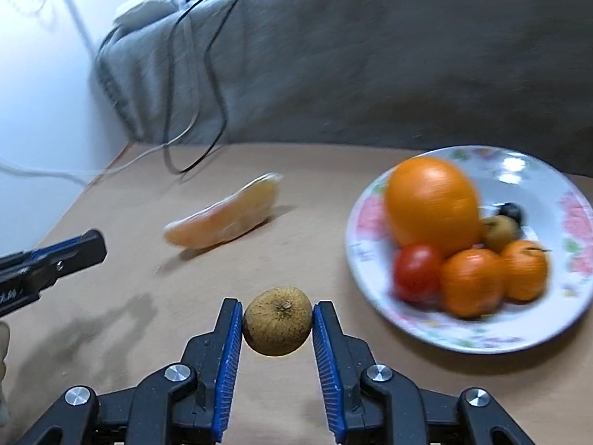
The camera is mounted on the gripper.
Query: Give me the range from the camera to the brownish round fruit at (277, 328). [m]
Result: 0.108
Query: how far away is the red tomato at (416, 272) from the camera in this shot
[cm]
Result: 16.3
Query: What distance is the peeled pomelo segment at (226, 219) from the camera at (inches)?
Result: 11.1
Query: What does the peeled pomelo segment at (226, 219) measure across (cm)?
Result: 3.6
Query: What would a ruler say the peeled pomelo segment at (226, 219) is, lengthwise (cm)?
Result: 10.2
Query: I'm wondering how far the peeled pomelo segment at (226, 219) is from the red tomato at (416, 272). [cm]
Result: 17.0
